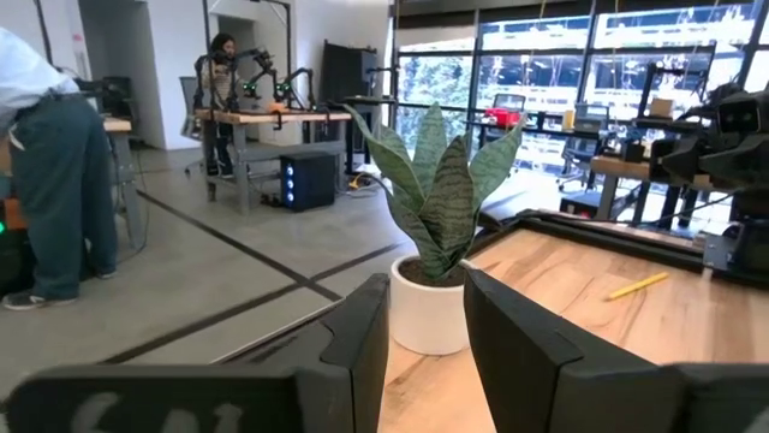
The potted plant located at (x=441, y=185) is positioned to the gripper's right.
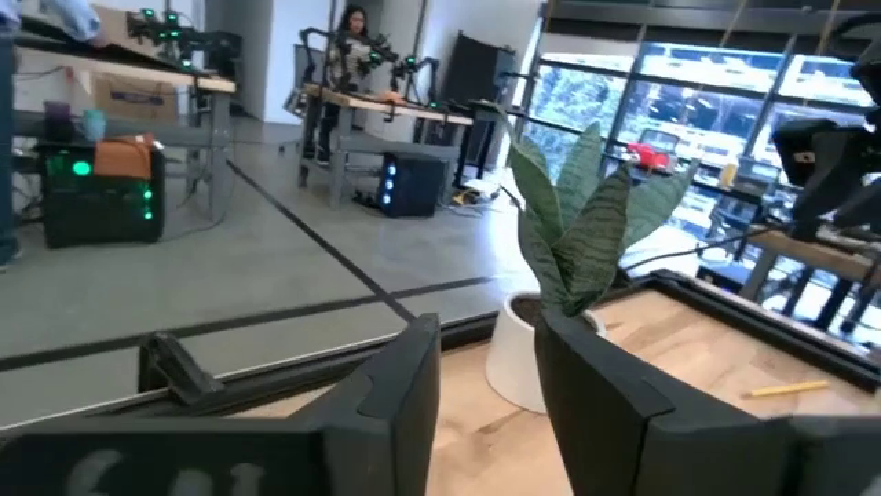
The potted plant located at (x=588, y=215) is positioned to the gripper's right.
